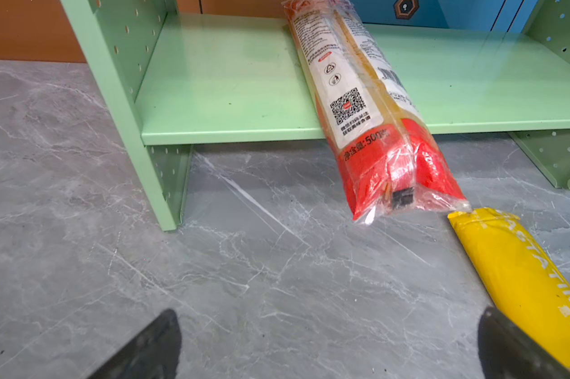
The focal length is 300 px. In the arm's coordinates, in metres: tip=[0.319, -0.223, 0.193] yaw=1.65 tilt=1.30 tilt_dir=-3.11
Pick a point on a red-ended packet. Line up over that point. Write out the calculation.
Red-ended packet: pixel (358, 99)
Spot straight below the gripper: below the picture
Gap right in the picture ≈ 0.026 m
Gap up in the picture ≈ 0.147 m
Picture right, in the arm's axes = (cos(yaw), sin(yaw)) = (cos(1.65), sin(1.65)) = (-0.079, 0.997)
Picture up, in the arm's axes = (-sin(yaw), cos(yaw)) = (-0.997, -0.079)
Move = gap right × picture right + gap up × picture up = 0.026 × (-0.079, 0.997) + 0.147 × (-0.997, -0.079) = (-0.149, 0.014) m
New position = tip + move = (0.319, -0.223) + (-0.149, 0.014) = (0.170, -0.209) m
Distance to move = √((-0.149)² + 0.014²) = 0.150 m
Lined up already (within 0.02 m)? 0.150 ≥ 0.02, so no
